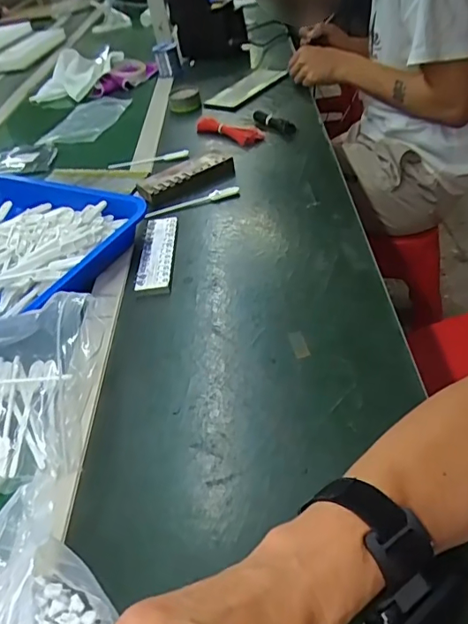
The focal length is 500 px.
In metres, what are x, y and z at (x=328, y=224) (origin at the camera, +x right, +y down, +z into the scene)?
(0.117, -0.108, 0.619)

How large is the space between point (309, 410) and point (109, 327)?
241mm

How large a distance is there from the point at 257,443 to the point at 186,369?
0.11m

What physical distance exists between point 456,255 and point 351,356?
1.44m

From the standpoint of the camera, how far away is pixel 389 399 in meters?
0.42

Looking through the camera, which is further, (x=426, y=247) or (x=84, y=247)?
(x=426, y=247)

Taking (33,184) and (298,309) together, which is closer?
(298,309)

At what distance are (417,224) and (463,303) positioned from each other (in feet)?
1.89

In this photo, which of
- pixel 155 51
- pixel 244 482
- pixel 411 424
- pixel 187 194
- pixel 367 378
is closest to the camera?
pixel 411 424

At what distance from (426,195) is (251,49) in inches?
17.99

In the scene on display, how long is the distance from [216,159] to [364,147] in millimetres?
388

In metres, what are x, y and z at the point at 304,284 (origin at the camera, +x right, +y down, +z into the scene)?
(0.077, -0.031, 0.550)

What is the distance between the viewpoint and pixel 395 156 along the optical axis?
3.133 ft

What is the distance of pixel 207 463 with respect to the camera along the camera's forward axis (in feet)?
1.33

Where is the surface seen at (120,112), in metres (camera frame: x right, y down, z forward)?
(-0.217, -0.381, 0.957)

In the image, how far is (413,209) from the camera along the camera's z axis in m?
1.01

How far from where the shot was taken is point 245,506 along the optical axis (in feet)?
1.22

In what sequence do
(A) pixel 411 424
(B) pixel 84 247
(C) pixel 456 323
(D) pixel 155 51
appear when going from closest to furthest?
(A) pixel 411 424
(B) pixel 84 247
(C) pixel 456 323
(D) pixel 155 51

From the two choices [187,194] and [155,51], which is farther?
[155,51]

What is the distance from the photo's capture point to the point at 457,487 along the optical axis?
0.29 metres

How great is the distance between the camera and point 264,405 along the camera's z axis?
43.6cm

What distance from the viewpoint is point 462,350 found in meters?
0.87

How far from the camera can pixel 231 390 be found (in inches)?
17.90
